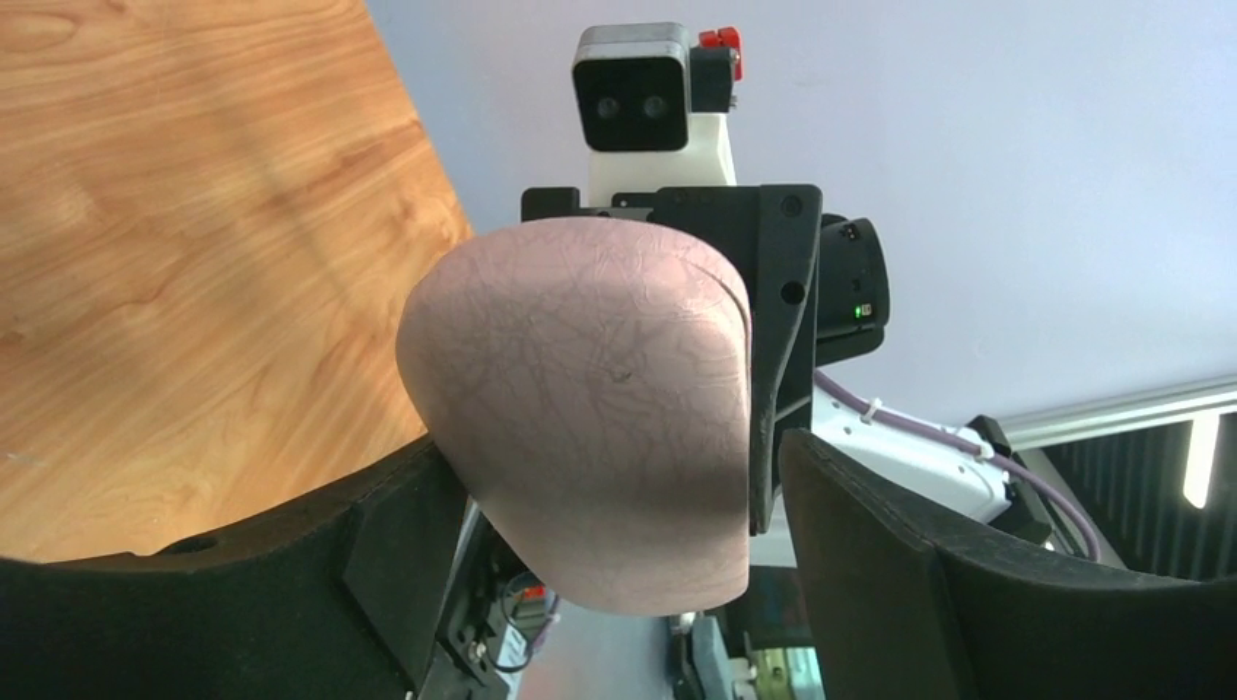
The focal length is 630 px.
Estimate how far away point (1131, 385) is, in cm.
74.5
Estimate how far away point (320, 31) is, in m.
0.462
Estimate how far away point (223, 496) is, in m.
0.298
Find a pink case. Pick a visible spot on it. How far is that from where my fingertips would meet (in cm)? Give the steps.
Where the fingertips would meet: at (626, 435), depth: about 14.9 cm
Pink case: at (574, 350), depth: about 10.0 cm
Forward = object depth - fingertip depth = 10.0 - 14.9 = -4.9 cm
Right of the fingertips: about -0.8 cm
Down from the fingertips: about -1.9 cm
Distance = sqrt(forward^2 + right^2 + down^2) = sqrt((-4.9)^2 + (-0.8)^2 + (-1.9)^2) = 5.3 cm
